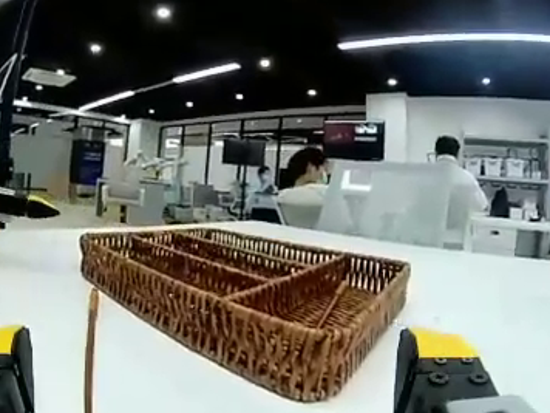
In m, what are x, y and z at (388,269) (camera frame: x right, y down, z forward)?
(0.151, 0.083, 0.406)

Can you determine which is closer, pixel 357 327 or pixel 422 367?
pixel 422 367

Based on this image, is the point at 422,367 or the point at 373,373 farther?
the point at 373,373

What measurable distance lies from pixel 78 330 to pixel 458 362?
27.8 cm

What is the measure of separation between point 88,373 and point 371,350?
0.752ft

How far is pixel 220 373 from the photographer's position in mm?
214

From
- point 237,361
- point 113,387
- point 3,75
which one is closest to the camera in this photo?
point 113,387

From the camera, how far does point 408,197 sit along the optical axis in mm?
990

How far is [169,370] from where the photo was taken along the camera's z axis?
0.21 metres

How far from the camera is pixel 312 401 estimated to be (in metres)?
0.19

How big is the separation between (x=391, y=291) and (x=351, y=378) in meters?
0.09

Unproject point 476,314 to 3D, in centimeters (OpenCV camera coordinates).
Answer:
(26.7, 13.9, 34.7)

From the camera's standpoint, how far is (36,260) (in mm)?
374

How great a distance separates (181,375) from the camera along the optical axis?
20.4 cm

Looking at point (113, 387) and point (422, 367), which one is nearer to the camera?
point (422, 367)

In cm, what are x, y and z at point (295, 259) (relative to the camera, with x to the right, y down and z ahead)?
(3.2, 7.7, 48.0)

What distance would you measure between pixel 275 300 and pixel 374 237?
0.79 metres

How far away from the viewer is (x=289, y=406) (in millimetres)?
185

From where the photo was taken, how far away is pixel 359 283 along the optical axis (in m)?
0.42

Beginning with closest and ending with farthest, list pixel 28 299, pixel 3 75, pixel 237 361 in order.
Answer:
pixel 237 361 → pixel 28 299 → pixel 3 75

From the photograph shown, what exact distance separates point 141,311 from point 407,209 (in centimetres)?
89.3

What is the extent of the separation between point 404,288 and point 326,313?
9.8 centimetres

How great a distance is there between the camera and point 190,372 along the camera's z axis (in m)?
0.21
